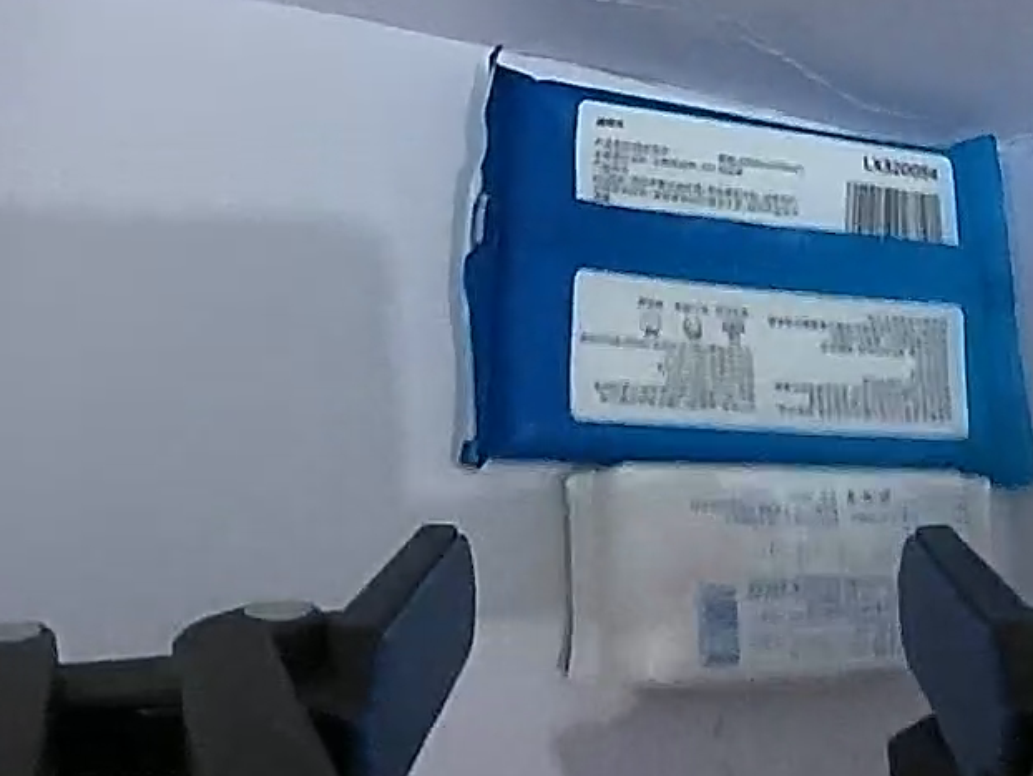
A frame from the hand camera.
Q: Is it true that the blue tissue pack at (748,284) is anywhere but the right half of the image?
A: No.
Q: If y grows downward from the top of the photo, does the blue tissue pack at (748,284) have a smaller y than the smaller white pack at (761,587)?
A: Yes.
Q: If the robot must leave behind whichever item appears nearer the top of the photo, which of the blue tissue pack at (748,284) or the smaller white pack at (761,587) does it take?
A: The smaller white pack.
